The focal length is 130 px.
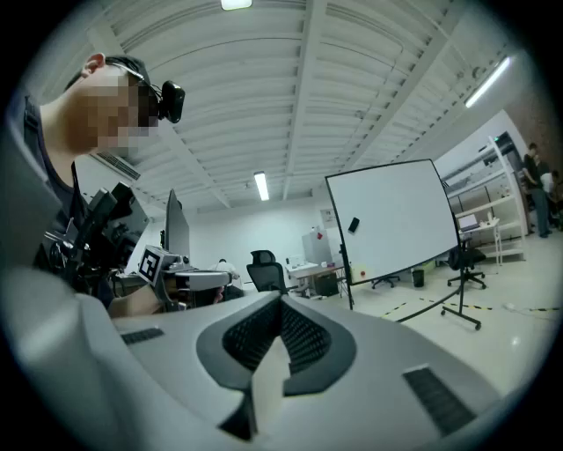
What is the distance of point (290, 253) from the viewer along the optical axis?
148.77 inches

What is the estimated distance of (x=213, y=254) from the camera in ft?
11.78

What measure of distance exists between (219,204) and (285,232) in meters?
2.24

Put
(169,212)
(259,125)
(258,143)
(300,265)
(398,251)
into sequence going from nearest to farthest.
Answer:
(169,212), (398,251), (259,125), (258,143), (300,265)

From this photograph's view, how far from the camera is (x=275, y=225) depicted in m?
3.95

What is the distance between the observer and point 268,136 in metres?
1.92

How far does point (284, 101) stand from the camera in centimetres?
135.0

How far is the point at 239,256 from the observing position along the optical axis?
11.948 ft

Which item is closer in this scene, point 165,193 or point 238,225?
point 165,193

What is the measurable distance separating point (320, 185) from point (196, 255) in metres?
4.36

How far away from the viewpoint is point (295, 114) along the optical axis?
1456 millimetres

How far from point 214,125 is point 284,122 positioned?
100.9cm

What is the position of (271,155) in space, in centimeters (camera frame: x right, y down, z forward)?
(-16.6, -129.8, 236.8)

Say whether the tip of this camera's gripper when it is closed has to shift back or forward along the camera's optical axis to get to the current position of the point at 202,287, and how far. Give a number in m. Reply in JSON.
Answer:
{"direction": "forward", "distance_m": 0.098}

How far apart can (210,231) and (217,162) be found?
7.396 feet

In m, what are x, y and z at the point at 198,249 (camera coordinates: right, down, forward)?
(-2.449, 0.785, 3.583)

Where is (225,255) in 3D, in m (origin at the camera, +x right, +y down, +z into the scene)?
(-1.570, 0.908, 3.623)

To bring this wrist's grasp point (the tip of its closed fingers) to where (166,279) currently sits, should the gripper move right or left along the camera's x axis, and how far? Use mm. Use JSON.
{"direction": "left", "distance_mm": 209}

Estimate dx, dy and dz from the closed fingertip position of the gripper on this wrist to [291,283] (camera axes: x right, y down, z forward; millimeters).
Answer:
(324, 1588, 3358)

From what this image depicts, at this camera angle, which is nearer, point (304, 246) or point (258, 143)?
point (258, 143)

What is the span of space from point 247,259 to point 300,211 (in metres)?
2.12

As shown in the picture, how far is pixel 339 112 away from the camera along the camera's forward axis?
154.3 centimetres

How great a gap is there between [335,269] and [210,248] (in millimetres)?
3359

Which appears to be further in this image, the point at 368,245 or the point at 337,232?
the point at 337,232

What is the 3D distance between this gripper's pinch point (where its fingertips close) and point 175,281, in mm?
220

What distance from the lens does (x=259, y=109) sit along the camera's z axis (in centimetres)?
141.1

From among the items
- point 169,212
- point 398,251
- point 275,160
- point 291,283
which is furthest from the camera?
point 291,283
